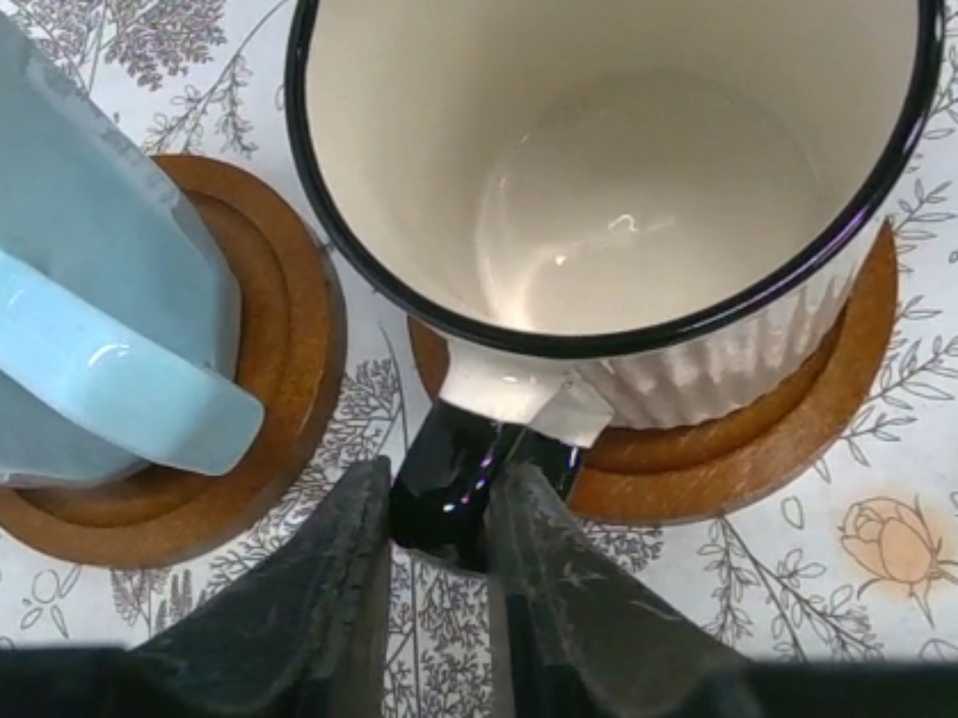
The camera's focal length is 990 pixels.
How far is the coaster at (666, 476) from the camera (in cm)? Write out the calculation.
True size ~ 7.5 cm
Opposite edges: (609, 520), (894, 314)
Apparent size = sqrt((894 - 609)**2 + (520 - 314)**2) = 352 px
Depth = focal length * true size / apparent size = 990 * 7.5 / 352 = 21.1 cm
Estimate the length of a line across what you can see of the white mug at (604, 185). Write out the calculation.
True size ~ 7.7 cm
Opposite edges: (305, 185), (895, 185)
Apparent size = 895 - 305 = 590 px
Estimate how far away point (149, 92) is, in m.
0.290
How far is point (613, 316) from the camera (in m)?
0.201
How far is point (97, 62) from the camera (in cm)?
29.9
